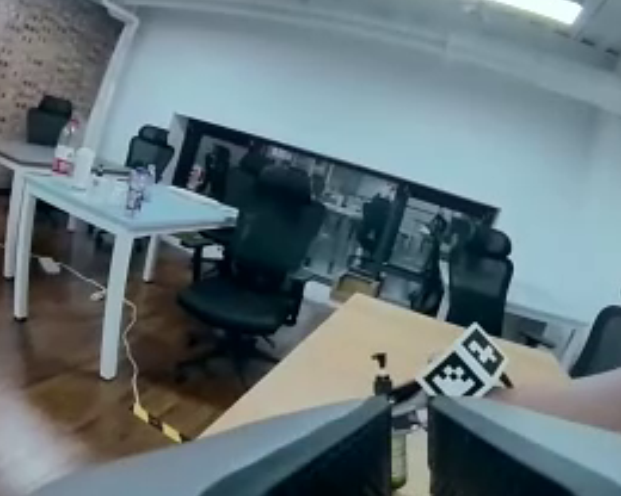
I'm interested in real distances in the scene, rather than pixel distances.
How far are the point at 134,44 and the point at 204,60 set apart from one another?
3.159ft

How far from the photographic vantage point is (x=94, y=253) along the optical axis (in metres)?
2.706

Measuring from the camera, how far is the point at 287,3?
224.5cm

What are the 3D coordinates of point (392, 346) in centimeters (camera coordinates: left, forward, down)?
(-19.0, 84.1, 24.1)

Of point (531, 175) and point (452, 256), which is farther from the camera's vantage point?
point (531, 175)

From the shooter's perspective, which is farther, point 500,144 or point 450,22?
point 500,144

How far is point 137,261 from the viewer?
278.6cm

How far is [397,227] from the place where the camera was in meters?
2.813

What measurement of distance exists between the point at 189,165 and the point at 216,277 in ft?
7.056

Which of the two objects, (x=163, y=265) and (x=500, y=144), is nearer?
(x=500, y=144)

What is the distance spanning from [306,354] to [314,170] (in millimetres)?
2401

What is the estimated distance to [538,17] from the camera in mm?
1802

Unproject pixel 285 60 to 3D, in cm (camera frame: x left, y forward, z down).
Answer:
(26.6, 285.0, -153.9)

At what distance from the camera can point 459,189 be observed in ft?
8.077

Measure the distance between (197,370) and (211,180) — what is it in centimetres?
222.7

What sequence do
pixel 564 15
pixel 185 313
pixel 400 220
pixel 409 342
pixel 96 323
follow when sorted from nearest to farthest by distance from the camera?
pixel 409 342 < pixel 564 15 < pixel 96 323 < pixel 185 313 < pixel 400 220

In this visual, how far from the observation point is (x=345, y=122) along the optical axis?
2.730 m

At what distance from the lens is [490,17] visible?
1993 mm

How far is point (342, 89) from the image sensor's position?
270.0 centimetres

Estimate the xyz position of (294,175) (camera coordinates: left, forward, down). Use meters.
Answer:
(0.080, 1.730, -0.344)

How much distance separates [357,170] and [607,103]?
188.1cm

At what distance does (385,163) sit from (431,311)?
1207mm

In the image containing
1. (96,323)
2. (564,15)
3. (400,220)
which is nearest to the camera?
(564,15)
